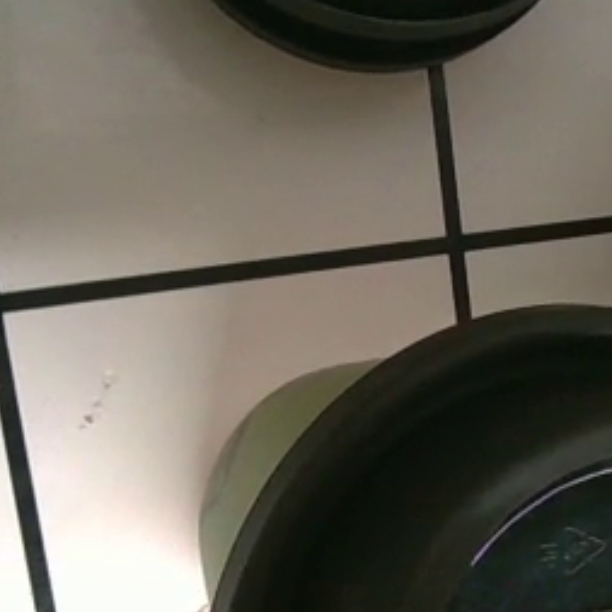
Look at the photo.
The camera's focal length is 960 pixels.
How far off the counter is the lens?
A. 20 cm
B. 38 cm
A. 20 cm
